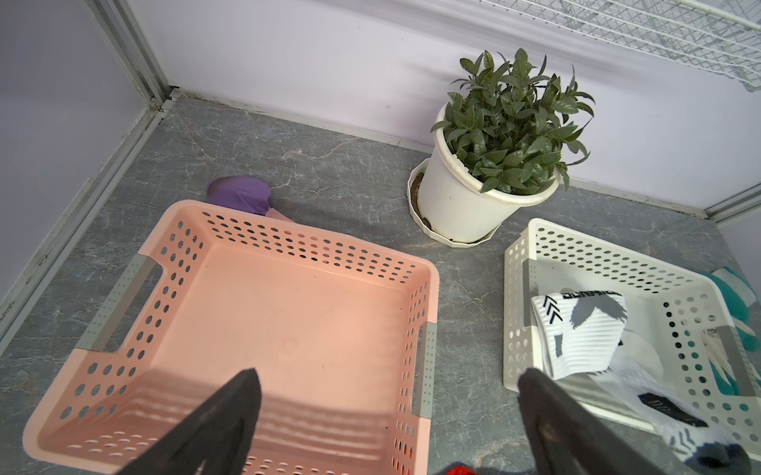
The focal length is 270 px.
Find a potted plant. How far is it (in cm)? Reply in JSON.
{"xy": [498, 167], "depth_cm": 29.8}
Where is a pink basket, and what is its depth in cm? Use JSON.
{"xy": [299, 302], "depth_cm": 33.9}
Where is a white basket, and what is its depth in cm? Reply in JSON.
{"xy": [556, 258], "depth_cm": 43.8}
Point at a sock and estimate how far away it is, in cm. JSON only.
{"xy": [582, 319], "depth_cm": 32.1}
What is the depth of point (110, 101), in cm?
40.6
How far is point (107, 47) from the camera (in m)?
0.386
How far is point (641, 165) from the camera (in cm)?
52.6
